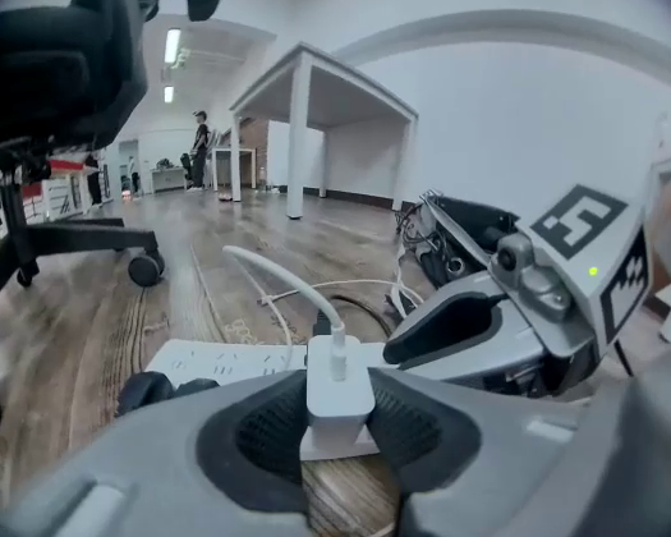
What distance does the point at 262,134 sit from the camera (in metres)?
2.824

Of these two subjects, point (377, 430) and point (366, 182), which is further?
point (366, 182)

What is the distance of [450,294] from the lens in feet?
0.477

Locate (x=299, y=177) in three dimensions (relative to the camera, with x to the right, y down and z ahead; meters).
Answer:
(-0.153, -0.394, 0.785)

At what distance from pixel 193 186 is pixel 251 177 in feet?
3.997

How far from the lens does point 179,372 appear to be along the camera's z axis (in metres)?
0.120

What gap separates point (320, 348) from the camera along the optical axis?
10.0 cm

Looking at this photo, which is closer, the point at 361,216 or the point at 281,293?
the point at 281,293

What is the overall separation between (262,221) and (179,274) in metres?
0.484

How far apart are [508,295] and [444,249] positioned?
0.783ft

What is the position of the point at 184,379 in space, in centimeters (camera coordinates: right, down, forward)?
(-11.9, 8.6, 11.6)

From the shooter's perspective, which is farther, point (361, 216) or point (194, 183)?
point (194, 183)

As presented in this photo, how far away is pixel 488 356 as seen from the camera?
8.7 cm

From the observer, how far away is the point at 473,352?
9.5 cm

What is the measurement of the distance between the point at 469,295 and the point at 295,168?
32.06 inches

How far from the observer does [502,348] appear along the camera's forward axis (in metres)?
0.085

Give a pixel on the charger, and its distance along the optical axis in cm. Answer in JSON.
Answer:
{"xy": [340, 390], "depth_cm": 8.1}

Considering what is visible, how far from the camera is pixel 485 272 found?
14.3 cm
